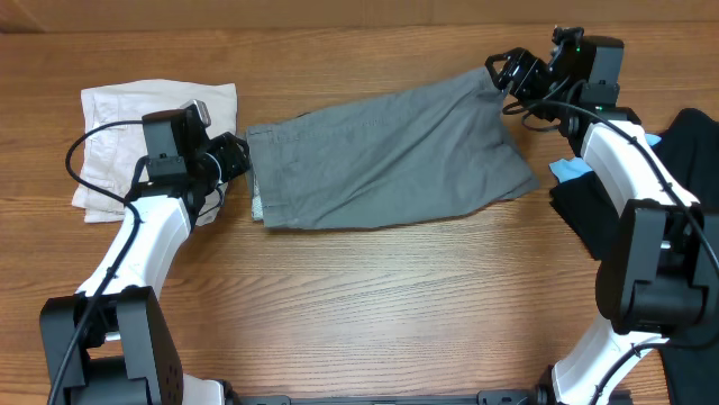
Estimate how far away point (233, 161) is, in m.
0.776
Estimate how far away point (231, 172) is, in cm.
78.4
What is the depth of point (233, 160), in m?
0.776
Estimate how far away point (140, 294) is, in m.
0.440
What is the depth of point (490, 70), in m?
0.837
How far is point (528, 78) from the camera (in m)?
0.780
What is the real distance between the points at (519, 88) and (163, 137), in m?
0.518
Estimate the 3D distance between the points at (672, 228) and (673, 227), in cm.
0.2
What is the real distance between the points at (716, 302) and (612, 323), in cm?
9.4
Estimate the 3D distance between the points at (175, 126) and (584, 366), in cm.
58.9
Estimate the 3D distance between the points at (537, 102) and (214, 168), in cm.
49.8
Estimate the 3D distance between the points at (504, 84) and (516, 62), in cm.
3.8
